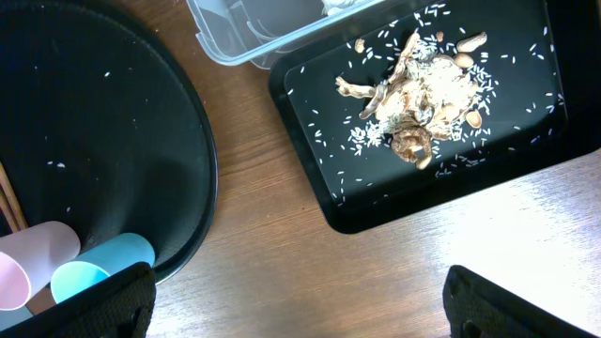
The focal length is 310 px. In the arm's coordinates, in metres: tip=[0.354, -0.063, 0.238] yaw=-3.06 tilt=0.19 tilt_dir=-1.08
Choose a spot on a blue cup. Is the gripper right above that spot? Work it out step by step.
Blue cup: pixel (126, 250)
Where the gripper would land: (316, 144)
Error right in the picture ≈ -0.210 m
Error up in the picture ≈ -0.118 m
Picture right, in the arm's axes = (cos(yaw), sin(yaw)) = (cos(-3.06), sin(-3.06)) = (-0.997, -0.082)
Picture up, in the arm's axes = (-sin(yaw), cos(yaw)) = (0.082, -0.997)
Move = error right × picture right + error up × picture up = -0.210 × (-0.997, -0.082) + (-0.118) × (0.082, -0.997) = (0.200, 0.135) m
New position = tip + move = (0.354, -0.063) + (0.200, 0.135) = (0.554, 0.072) m
Distance to move = √(0.200² + 0.135²) = 0.241 m
Lined up (within 0.02 m)? 0.241 ≥ 0.02, so no
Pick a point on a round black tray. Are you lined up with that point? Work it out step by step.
Round black tray: pixel (109, 156)
Where the gripper would land: (316, 144)
Error right in the picture ≈ -0.241 m
Error up in the picture ≈ -0.018 m
Picture right, in the arm's axes = (cos(yaw), sin(yaw)) = (cos(-3.06), sin(-3.06)) = (-0.997, -0.082)
Picture up, in the arm's axes = (-sin(yaw), cos(yaw)) = (0.082, -0.997)
Move = error right × picture right + error up × picture up = -0.241 × (-0.997, -0.082) + (-0.018) × (0.082, -0.997) = (0.239, 0.038) m
New position = tip + move = (0.354, -0.063) + (0.239, 0.038) = (0.593, -0.025) m
Distance to move = √(0.239² + 0.038²) = 0.242 m
Lined up (within 0.02 m)? 0.242 ≥ 0.02, so no
